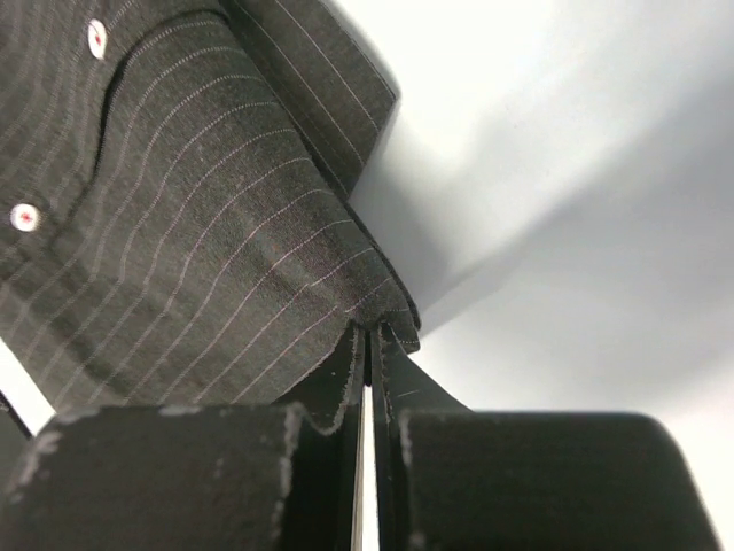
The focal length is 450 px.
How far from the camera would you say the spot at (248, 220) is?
6.5 inches
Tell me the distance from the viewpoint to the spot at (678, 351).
6.1 inches
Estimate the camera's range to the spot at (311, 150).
7.2 inches
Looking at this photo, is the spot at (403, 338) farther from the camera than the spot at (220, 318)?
no
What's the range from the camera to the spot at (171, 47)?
6.4 inches
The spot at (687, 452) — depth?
6.3 inches
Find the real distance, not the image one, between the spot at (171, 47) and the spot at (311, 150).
2.4 inches
